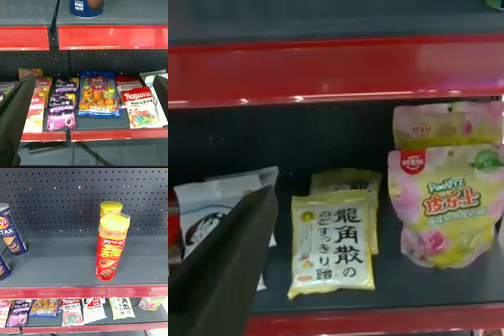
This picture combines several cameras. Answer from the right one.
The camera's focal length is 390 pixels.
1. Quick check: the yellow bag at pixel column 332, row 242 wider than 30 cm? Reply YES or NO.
NO
